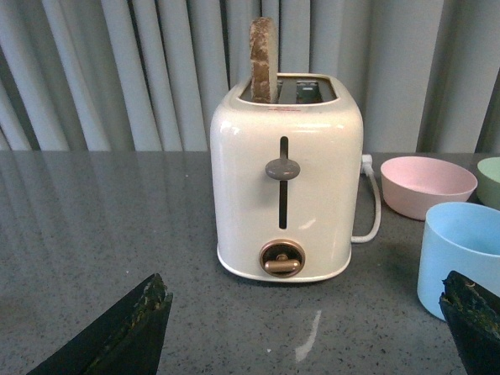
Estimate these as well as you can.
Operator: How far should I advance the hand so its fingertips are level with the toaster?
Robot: Approx. 154 mm
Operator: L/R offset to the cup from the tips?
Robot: 176 mm right
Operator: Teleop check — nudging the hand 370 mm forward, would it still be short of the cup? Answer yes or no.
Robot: No
